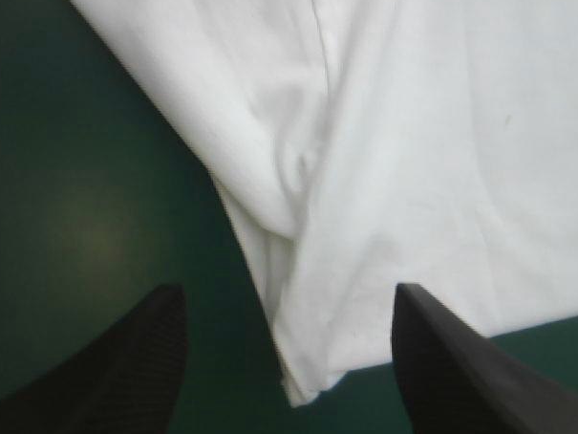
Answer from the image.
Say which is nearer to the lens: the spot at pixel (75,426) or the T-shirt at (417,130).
the spot at pixel (75,426)
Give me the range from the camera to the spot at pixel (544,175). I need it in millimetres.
roughly 243 millimetres
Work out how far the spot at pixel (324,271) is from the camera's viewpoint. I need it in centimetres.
roughly 24.7 centimetres
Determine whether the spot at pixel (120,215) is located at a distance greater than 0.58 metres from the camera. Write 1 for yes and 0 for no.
0
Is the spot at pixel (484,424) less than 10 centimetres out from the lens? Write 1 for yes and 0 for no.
1
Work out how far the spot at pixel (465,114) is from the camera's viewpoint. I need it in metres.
roughly 0.237 metres
